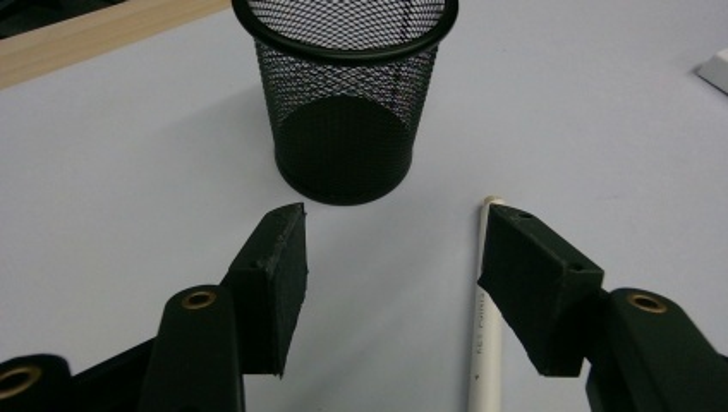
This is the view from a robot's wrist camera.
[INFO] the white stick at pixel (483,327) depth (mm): 170
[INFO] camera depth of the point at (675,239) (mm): 209
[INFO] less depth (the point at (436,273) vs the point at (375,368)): point at (375,368)
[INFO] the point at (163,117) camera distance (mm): 239
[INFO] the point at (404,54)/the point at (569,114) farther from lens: point at (569,114)
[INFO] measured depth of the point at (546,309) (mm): 75
